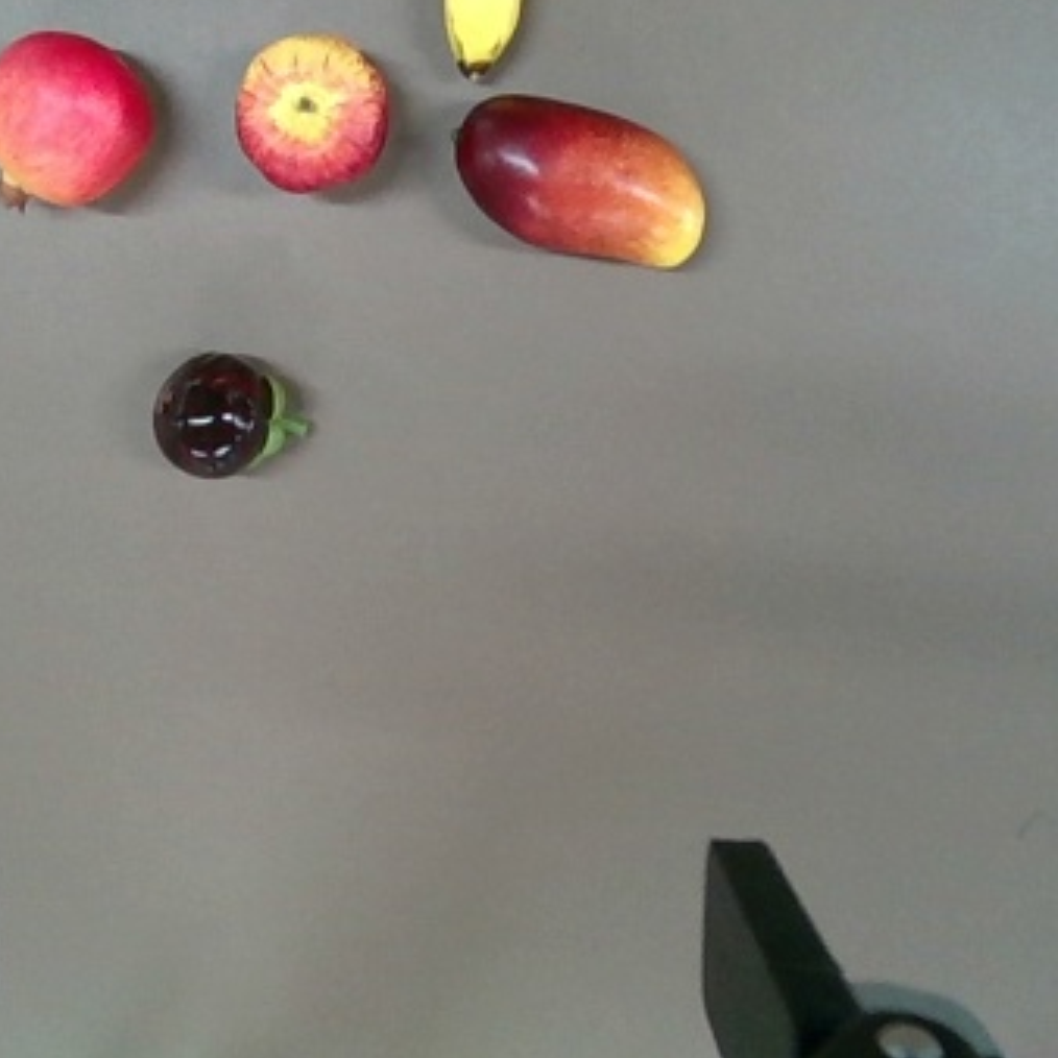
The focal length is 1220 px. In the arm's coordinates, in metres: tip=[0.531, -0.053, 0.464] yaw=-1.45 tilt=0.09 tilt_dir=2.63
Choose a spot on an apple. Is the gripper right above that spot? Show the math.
Apple: at (311, 104)
Going straight down, the gripper lands at: (452, 419)
Error right in the image ~ -0.058 m
Error up in the image ~ 0.152 m
Image right, in the arm's axes = (cos(yaw), sin(yaw)) = (cos(-1.45), sin(-1.45)) = (0.121, -0.993)
Image up, in the arm's axes = (-sin(yaw), cos(yaw)) = (0.993, 0.121)
Move = error right * image right + error up * image up = -0.058 * (0.121, -0.993) + 0.152 * (0.993, 0.121) = (0.144, 0.076) m
Target = tip + move = (0.531, -0.053) + (0.144, 0.076) = (0.675, 0.023) m
Distance to move = sqrt(0.144**2 + 0.076**2) = 0.163 m
Lined up (within 0.02 m)? 0.163 >= 0.02, so no
